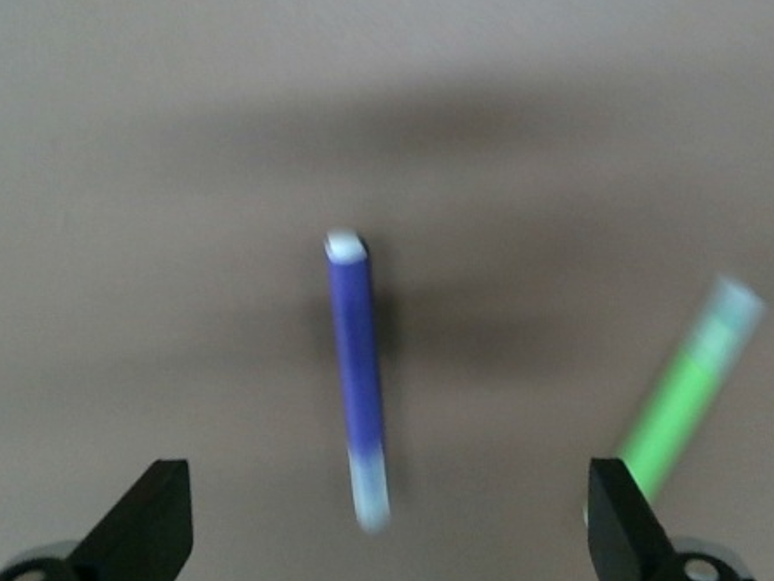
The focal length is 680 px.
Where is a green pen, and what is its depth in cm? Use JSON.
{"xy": [687, 392], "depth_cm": 27.8}
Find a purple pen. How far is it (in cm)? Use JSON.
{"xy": [360, 378], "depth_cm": 28.1}
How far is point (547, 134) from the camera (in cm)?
25.4
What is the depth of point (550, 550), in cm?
31.3
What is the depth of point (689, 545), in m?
0.31
